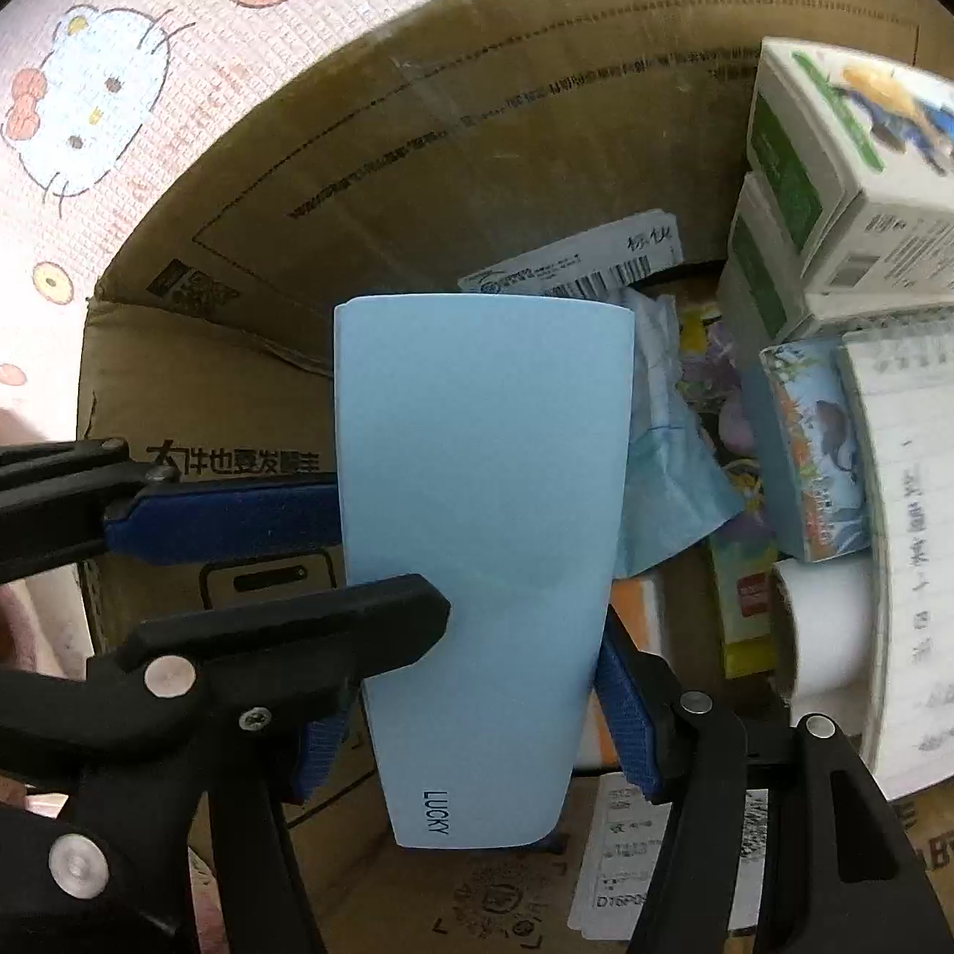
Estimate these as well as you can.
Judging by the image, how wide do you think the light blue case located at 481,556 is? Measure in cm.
6.1 cm

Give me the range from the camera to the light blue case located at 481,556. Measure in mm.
98 mm

